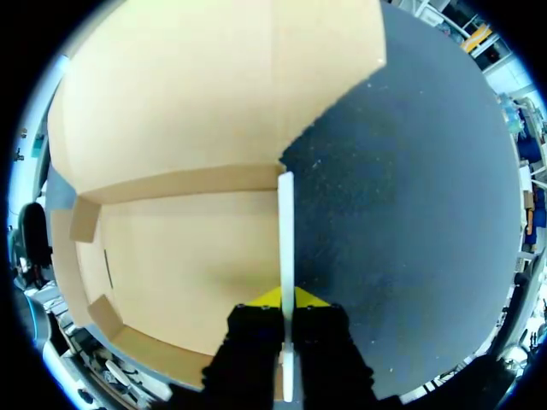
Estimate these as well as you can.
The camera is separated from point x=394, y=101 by 10.2 centimeters.
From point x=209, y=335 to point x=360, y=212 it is 14.4 centimeters.
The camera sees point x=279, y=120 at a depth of 10.5 centimeters.
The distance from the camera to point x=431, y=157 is 10.3 centimeters.
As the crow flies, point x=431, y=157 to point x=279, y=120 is 12.2 centimeters.
